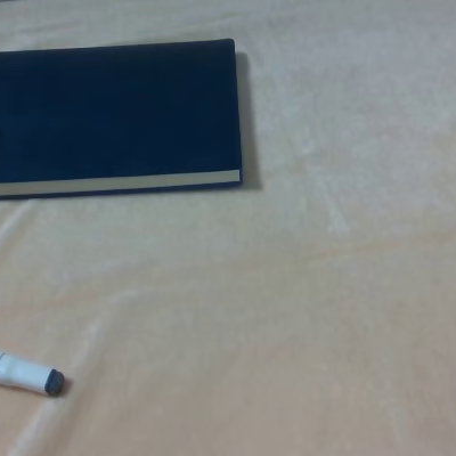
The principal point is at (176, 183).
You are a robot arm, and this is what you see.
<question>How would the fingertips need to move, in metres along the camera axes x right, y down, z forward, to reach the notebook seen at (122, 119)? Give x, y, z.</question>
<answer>-0.043, -0.078, 0.401</answer>
